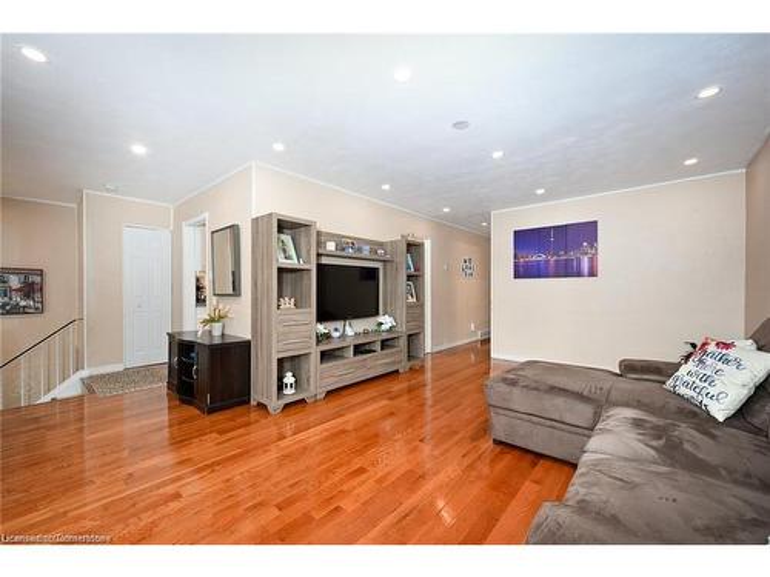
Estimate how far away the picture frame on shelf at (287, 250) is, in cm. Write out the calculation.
Endpoints: (288, 233), (288, 263)
Actual size ~ 31.6 cm
Apparent size = 263 - 233 = 30 px
Focal length ~ 310 px
Depth = focal length * actual size / apparent size = 310 * 31.6 / 30 = 326.5 cm
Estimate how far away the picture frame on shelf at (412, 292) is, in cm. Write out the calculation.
Endpoints: (410, 280), (412, 302)
Actual size ~ 34.0 cm
Apparent size = sqrt((412 - 410)**2 + (302 - 280)**2) = 22 px
Depth = focal length * actual size / apparent size = 310 * 34.0 / 22 = 479.1 cm
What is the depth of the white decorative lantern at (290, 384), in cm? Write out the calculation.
Endpoints: (289, 370), (289, 395)
Actual size ~ 25.4 cm
Apparent size = 395 - 370 = 25 px
Depth = focal length * actual size / apparent size = 310 * 25.4 / 25 = 315.0 cm
